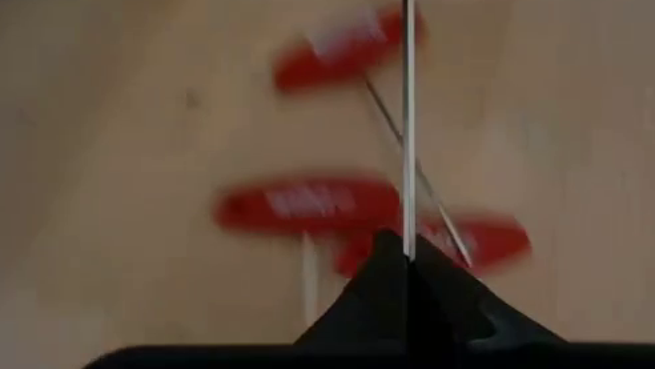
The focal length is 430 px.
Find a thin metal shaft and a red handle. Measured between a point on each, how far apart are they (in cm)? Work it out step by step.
Thin metal shaft: at (370, 84), depth ≈ 21.8 cm
Red handle: at (296, 204), depth ≈ 18.2 cm
Gap in the image plane ≈ 6.7 cm
Depth gap = 21.8 - 18.2 = 3.6 cm
Distance = √(gap in the image plane² + depth gap²) = √(6.7² + 3.6²) = 7.6 cm
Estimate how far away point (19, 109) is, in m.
0.22
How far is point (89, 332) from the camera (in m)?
0.18
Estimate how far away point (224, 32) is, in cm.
23.2
